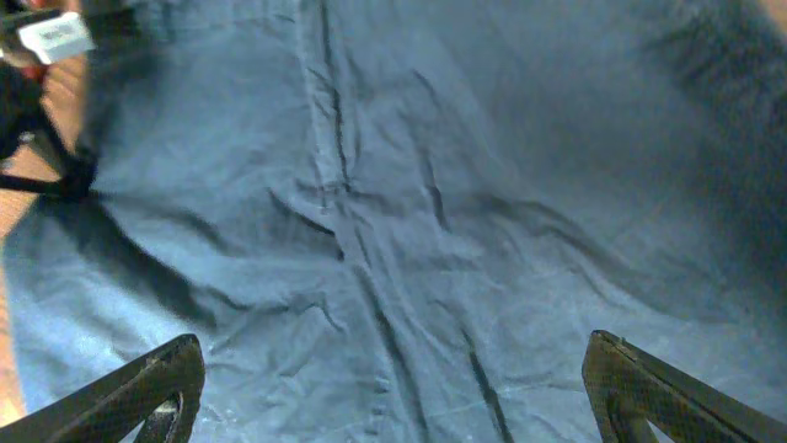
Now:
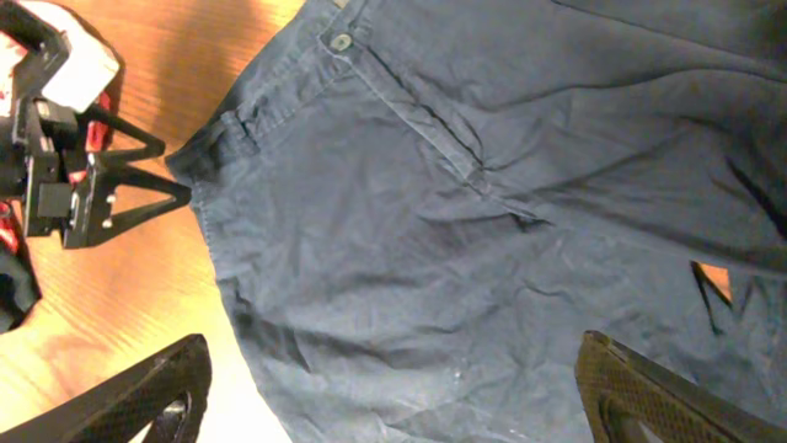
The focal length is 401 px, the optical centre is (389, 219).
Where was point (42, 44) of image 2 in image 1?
moved
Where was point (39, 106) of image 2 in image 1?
out of view
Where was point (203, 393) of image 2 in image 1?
on the gripper
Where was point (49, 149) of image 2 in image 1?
out of view
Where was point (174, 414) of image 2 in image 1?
on the gripper
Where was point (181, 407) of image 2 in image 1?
on the gripper
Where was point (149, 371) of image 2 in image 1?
on the gripper
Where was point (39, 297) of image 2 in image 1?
out of view
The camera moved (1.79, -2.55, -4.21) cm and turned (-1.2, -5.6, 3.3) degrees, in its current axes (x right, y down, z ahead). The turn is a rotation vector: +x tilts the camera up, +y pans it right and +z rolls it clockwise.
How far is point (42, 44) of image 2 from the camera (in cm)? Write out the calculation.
Match in image 1: it moved, so can't triangulate
Estimated depth ≈ 25.0 cm
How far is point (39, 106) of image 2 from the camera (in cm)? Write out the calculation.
Match in image 1: out of view, so can't triangulate
Estimated depth ≈ 26.8 cm
